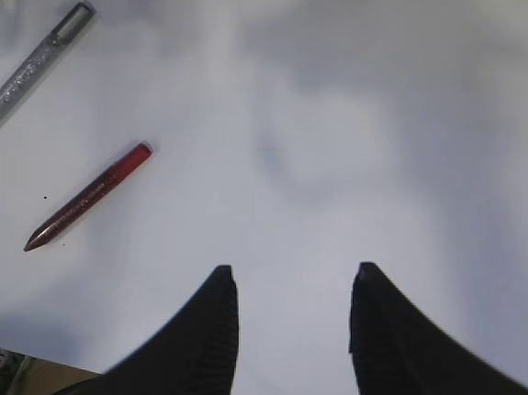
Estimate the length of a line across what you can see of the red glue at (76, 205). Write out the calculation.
True span ≈ 13.4 cm
Opposite edges: (24, 250), (149, 145)
Apparent span = √((149 - 24)² + (250 - 145)²) = 163 px
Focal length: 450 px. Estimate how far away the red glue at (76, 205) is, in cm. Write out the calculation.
Depth = focal length × true span / apparent span = 450 × 13.4 / 163 = 37.0 cm
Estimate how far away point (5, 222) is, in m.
0.38
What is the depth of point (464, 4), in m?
0.31
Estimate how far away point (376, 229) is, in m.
0.34
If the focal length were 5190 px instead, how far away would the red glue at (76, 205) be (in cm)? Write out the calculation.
Depth = focal length × true span / apparent span = 5190 × 13.4 / 163 = 426.7 cm
